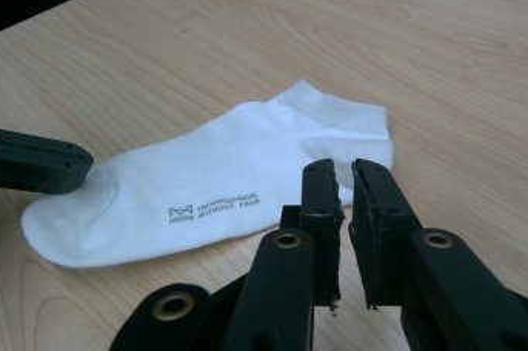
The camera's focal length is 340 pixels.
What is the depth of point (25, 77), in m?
0.263
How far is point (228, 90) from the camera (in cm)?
22.5
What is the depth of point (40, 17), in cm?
33.0
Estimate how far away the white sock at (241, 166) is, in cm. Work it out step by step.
Actual size: about 18.1 cm
Opposite edges: (26, 231), (386, 124)
Size in pixels = sqrt((386 - 26)^2 + (231 - 124)^2) = 376 px
Depth = focal length * actual size / size in pixels = 340 * 18.1 / 376 = 16.4 cm
